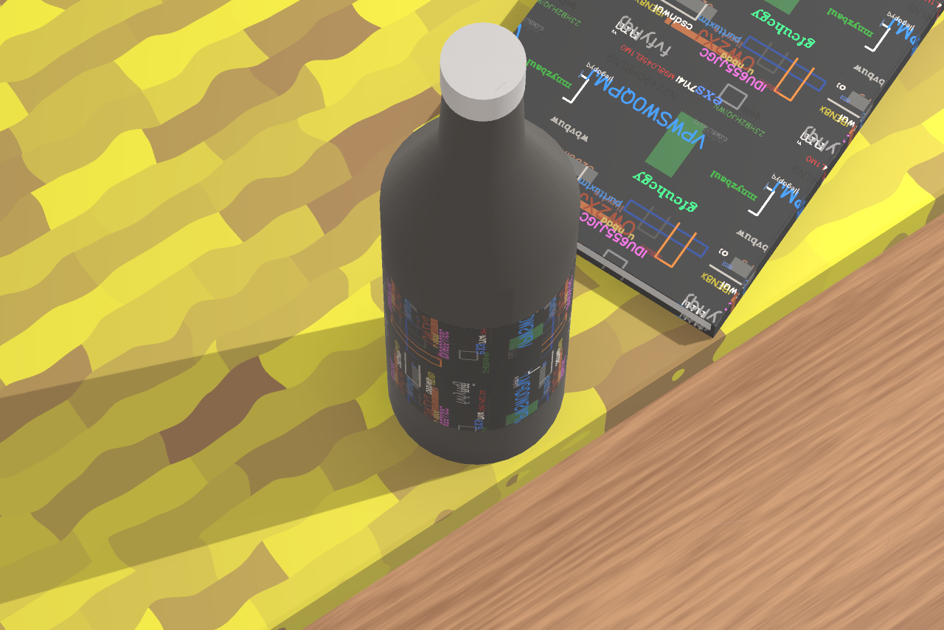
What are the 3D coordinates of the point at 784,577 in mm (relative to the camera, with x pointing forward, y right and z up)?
(2347, 216, -181)

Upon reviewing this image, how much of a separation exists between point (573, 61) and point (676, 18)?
51 millimetres

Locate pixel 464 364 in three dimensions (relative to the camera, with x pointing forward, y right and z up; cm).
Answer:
(133.3, -0.3, -1.9)

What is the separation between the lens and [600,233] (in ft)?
4.804

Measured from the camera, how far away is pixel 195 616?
1411mm

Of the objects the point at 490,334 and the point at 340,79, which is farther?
the point at 340,79

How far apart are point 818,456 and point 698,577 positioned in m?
0.125

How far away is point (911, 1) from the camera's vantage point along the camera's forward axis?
4.951ft

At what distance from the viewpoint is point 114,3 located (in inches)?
59.92

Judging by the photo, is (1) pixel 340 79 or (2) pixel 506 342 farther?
(1) pixel 340 79

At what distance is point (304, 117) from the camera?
150.1 cm

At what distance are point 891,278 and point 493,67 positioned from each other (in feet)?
4.252

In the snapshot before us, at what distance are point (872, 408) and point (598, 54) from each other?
94.4 cm

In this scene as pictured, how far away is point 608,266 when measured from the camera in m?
1.471

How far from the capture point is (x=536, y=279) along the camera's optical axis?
1272 millimetres

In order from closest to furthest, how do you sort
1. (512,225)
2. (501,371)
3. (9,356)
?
(512,225) < (501,371) < (9,356)

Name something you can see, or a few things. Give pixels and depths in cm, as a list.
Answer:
- bottle (479,261): 125.6 cm

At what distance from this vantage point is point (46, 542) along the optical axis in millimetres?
1423
